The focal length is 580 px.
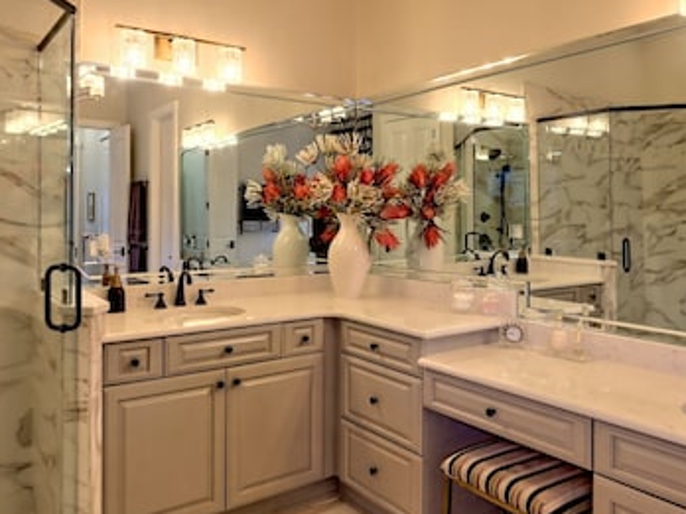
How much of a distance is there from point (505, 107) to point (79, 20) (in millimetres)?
1968

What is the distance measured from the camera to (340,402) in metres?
2.70

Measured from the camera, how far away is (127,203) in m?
2.69

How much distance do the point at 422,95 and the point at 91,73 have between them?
1.64m

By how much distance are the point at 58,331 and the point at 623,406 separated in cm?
193

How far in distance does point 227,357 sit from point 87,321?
0.61 meters

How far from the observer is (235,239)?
3.07 metres

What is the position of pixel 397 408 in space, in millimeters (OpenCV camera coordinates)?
(214, 609, 2381)

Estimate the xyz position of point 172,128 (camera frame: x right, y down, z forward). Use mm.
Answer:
(-855, -642, 2838)

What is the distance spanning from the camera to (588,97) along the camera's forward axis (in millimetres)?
2279

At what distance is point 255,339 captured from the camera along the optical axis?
8.16ft

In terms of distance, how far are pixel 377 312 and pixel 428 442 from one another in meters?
0.63

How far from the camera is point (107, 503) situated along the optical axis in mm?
2168

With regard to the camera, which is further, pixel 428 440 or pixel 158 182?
pixel 158 182

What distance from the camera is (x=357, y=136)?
3.35 m

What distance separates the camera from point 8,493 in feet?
7.83

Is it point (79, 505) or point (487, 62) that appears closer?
point (79, 505)

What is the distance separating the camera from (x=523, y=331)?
2422 mm

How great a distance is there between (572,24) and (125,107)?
2.01 metres

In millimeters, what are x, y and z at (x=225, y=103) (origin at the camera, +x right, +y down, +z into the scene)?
(-624, -815, 3006)

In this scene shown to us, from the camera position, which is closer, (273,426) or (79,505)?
(79,505)
